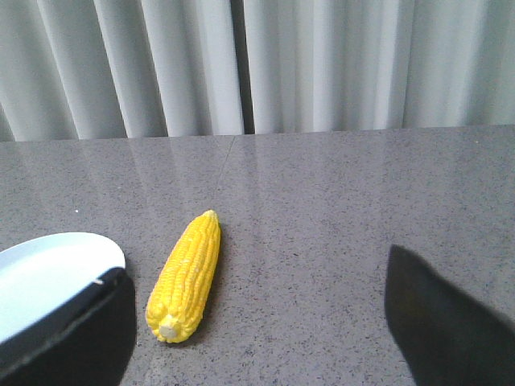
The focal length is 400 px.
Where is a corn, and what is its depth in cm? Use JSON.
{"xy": [178, 297], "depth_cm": 34.5}
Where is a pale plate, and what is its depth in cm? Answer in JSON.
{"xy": [45, 269], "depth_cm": 46.0}
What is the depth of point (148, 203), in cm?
57.7
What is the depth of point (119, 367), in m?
0.104
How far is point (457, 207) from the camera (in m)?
0.508
